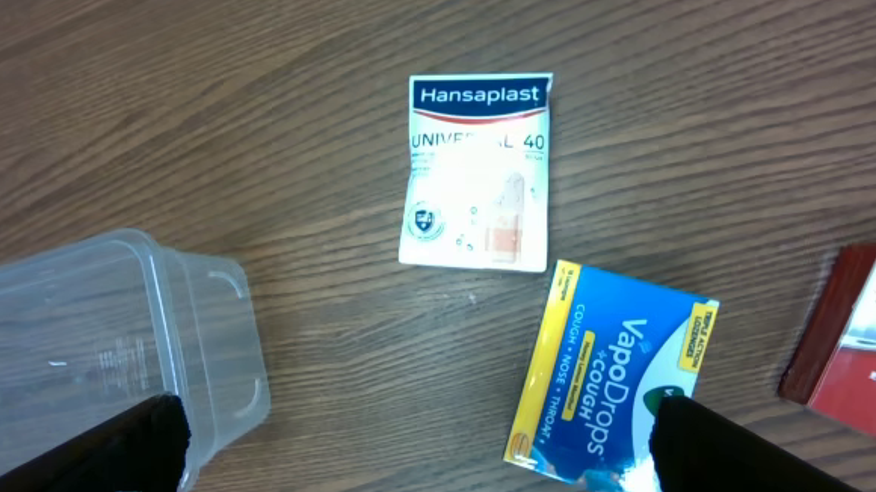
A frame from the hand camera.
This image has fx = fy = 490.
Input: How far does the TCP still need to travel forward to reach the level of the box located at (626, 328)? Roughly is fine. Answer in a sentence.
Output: Along the gripper's pointing direction, the box located at (626, 328) lies ahead of the fingertips by 5 inches.
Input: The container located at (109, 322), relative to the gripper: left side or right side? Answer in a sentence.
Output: The side of the gripper that the container located at (109, 322) is on is the left.
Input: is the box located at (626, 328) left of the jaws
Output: No
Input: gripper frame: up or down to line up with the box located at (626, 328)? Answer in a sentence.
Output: In the tool frame, pointing straight at the box located at (626, 328) requires the gripper to move down.
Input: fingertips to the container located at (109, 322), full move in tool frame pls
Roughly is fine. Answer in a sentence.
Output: In the gripper's own frame, the offset from the fingertips to the container located at (109, 322) is 9 inches left, 5 inches down and 9 inches forward.
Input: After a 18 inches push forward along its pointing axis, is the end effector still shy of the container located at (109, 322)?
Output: No
